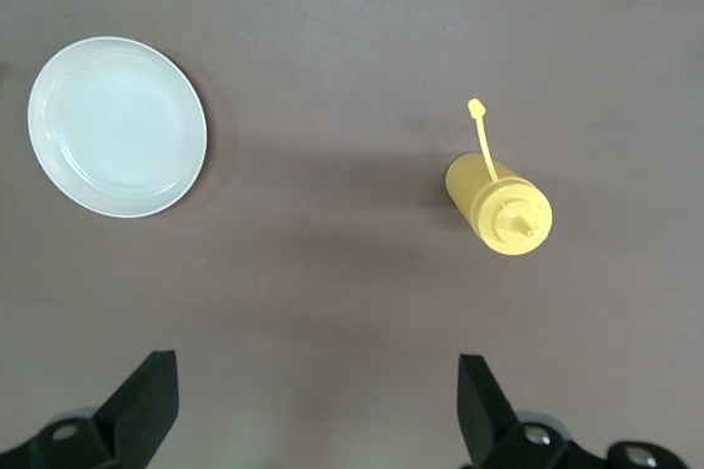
Give your best guess for how wide the plate at 118,128 is. Report lengths in inches. Return JSON.
=> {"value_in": 7.8}
Tell me how far into the scene the plate at 118,128 sits, measured from the camera. Report lengths in inches. Return JSON.
=> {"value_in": 21.3}
